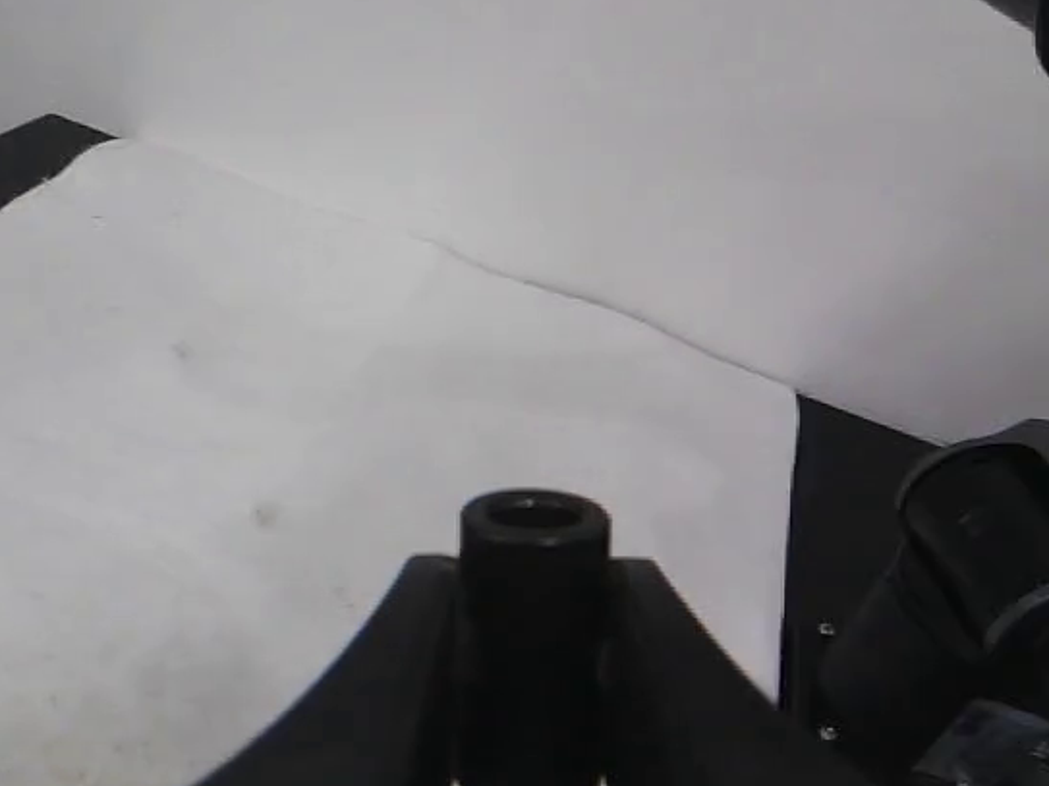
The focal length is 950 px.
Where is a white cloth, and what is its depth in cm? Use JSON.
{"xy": [275, 443], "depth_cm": 55.3}
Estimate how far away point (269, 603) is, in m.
0.47
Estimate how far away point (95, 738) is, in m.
0.39
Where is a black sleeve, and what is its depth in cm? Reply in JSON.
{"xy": [530, 694], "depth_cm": 10.3}
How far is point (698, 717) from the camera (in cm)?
8.1
